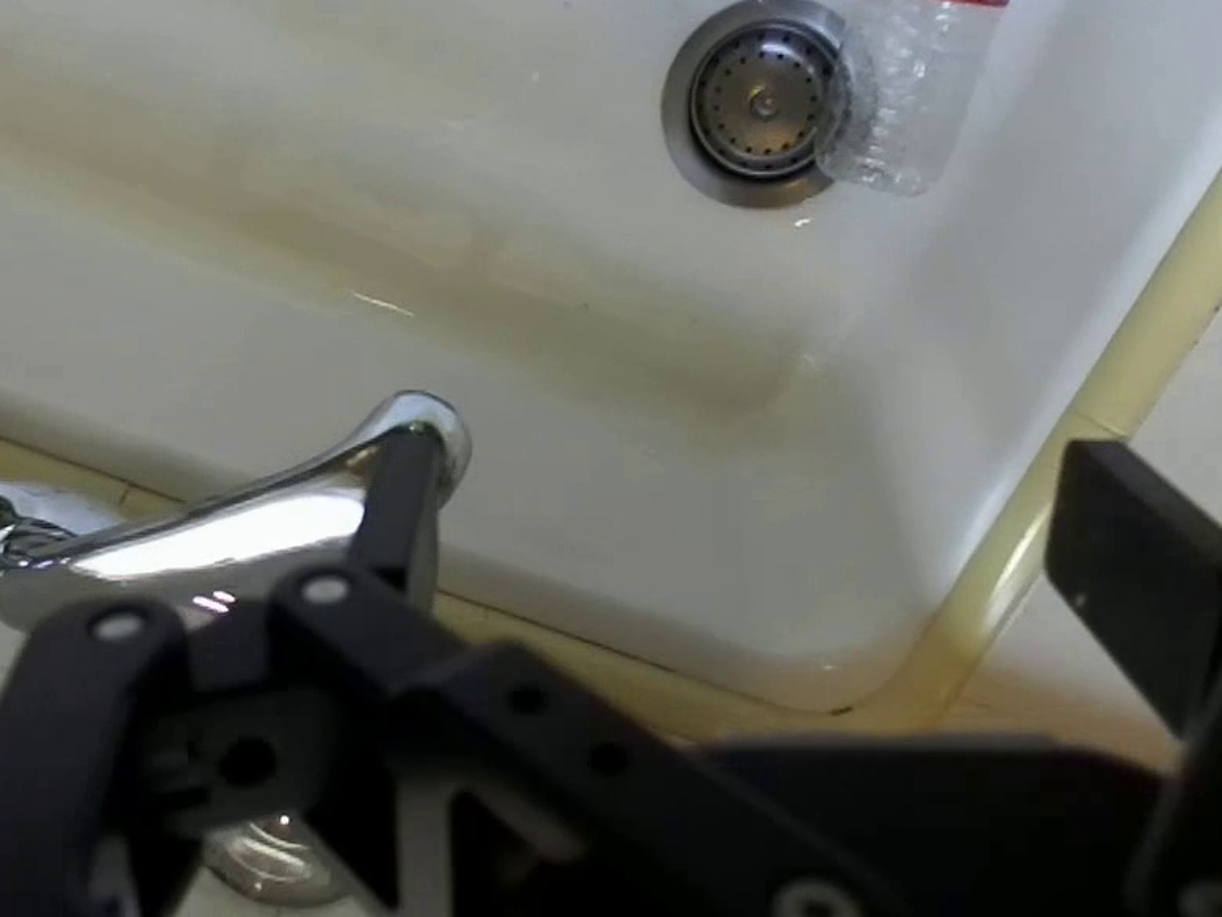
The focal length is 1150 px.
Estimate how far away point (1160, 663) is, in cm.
13.3
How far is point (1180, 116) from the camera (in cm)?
47.2
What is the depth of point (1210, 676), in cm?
12.5
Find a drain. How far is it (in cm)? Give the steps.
Location: (760, 76)
Opposite edges: (671, 72), (838, 124)
Span in pixels = sqrt((838 - 671)^2 + (124 - 72)^2) = 175 px
True span ≈ 9.2 cm
Distance from the camera = focal length * true span / span in pixels = 1150 * 9.2 / 175 = 60.5 cm
